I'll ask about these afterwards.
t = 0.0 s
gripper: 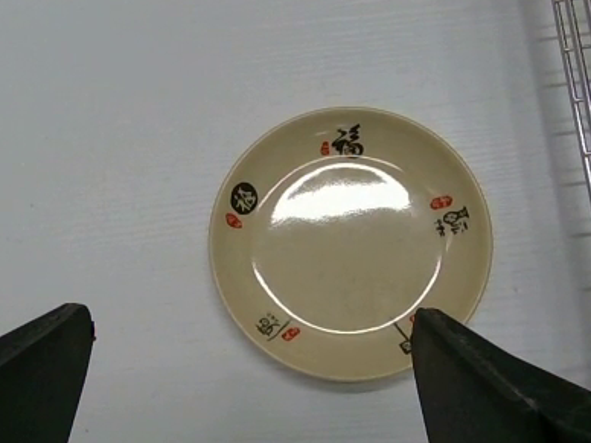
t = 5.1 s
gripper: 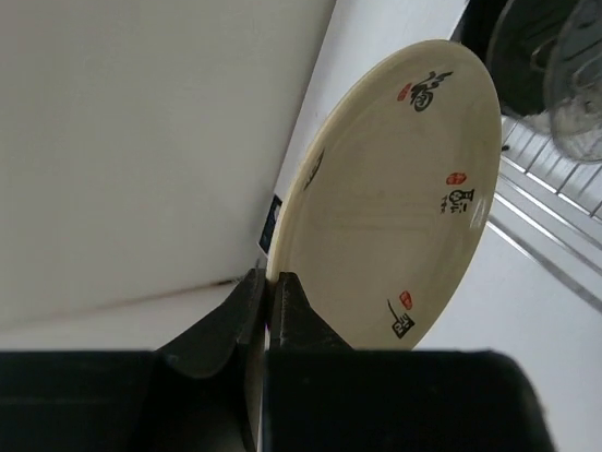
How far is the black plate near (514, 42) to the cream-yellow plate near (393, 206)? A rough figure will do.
6 in
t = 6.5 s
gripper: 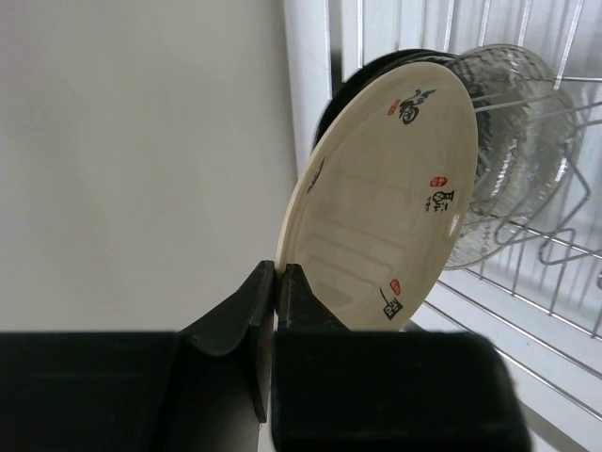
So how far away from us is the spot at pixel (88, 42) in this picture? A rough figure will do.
16 in
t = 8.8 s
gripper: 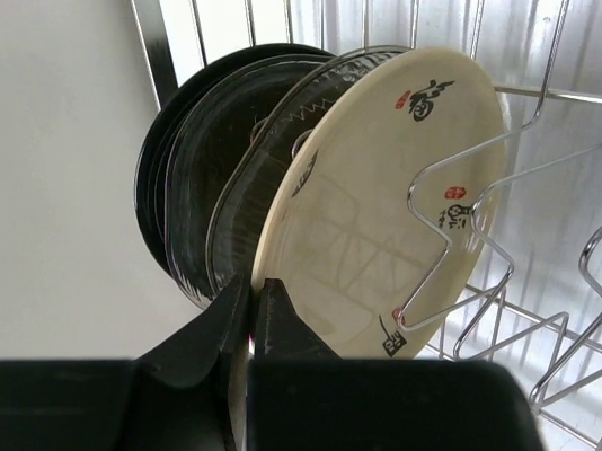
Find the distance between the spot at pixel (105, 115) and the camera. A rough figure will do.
19 in
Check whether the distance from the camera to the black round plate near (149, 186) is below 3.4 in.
no
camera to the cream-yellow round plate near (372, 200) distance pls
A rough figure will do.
7 in
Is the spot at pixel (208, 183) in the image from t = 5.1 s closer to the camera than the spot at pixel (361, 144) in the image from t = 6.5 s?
no
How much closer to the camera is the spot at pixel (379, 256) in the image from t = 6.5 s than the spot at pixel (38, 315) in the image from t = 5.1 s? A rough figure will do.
16 in
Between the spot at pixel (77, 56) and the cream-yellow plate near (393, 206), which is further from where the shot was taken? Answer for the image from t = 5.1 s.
the spot at pixel (77, 56)
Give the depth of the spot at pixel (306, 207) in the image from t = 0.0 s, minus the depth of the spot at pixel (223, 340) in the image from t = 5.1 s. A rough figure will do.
10 in
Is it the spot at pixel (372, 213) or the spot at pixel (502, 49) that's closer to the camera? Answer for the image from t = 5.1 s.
the spot at pixel (372, 213)
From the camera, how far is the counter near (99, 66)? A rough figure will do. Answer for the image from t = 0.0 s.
15 in
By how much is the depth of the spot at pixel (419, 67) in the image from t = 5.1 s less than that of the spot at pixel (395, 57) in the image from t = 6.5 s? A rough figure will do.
4 in
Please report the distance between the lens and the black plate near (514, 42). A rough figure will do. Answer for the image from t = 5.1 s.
10 in
